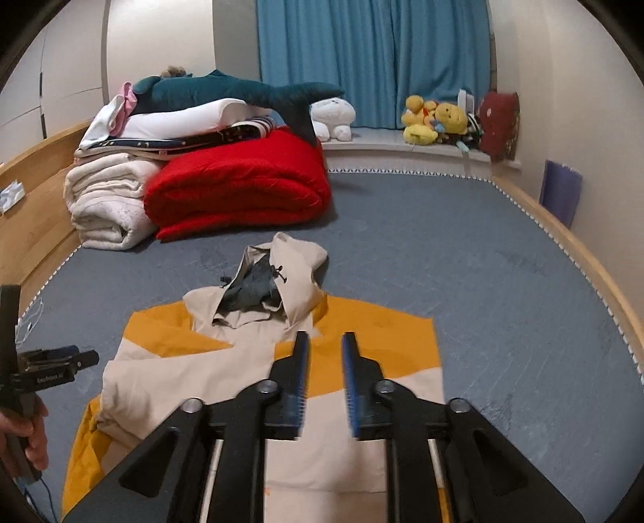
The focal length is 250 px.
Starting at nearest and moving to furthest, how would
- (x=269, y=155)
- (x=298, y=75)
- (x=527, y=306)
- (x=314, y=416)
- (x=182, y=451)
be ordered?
(x=182, y=451) < (x=314, y=416) < (x=527, y=306) < (x=269, y=155) < (x=298, y=75)

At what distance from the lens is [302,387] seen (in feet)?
0.27

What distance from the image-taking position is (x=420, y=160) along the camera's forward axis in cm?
98.8

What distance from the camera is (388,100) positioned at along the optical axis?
133.4 centimetres

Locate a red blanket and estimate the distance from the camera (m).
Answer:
[238, 189], 0.586 m

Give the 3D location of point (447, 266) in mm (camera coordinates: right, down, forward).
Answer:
(284, -15, 511)

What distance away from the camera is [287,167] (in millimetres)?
569

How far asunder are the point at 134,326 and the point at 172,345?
0.13 meters

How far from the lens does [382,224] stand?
2.231 ft

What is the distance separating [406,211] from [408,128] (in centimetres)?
51.3

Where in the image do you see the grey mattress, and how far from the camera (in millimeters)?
[503,282], 450 millimeters

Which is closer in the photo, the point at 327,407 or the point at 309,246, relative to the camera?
the point at 327,407

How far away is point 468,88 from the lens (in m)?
1.12

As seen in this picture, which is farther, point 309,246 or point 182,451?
point 309,246

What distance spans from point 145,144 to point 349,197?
0.76 metres

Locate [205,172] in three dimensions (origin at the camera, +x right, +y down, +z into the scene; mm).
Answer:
(-301, -258, 547)

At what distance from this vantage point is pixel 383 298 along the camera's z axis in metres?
0.45

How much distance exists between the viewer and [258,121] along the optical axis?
64.3 centimetres

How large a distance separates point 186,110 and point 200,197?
31.9 cm
